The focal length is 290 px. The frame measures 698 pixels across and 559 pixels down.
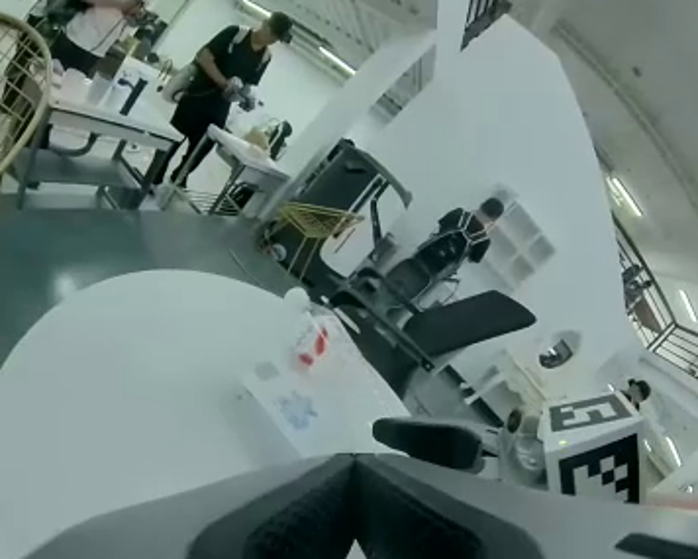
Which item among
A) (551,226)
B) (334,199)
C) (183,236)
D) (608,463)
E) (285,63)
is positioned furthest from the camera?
(285,63)

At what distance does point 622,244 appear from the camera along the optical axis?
4.328 meters

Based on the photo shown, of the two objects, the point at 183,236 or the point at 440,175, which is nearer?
the point at 183,236

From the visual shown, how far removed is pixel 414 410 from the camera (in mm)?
2063

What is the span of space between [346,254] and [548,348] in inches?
108.79

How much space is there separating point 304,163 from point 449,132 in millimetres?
1662

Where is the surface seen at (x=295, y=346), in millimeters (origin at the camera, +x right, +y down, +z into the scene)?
(-68, 83, 363)

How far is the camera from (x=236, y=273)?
171.6 cm

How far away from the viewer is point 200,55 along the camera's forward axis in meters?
1.928

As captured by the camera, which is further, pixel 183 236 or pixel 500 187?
pixel 500 187

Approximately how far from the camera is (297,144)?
2550 mm

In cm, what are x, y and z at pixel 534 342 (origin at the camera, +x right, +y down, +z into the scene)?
(221.8, 71.1, 315.5)

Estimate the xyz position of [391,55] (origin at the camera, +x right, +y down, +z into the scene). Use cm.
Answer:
(36.2, -196.4, 230.1)

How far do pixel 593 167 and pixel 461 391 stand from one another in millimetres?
3072

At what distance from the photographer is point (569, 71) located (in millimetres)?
4581

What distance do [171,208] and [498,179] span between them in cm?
310.5

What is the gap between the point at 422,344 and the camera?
0.951 m

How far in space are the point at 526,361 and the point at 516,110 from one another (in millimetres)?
2906

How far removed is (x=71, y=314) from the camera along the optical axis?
188mm

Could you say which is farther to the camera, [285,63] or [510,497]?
[285,63]

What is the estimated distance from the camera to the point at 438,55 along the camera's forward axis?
2674mm

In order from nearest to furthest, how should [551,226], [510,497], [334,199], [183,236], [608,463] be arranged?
1. [510,497]
2. [608,463]
3. [183,236]
4. [334,199]
5. [551,226]

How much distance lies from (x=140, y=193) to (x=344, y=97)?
185.2 centimetres
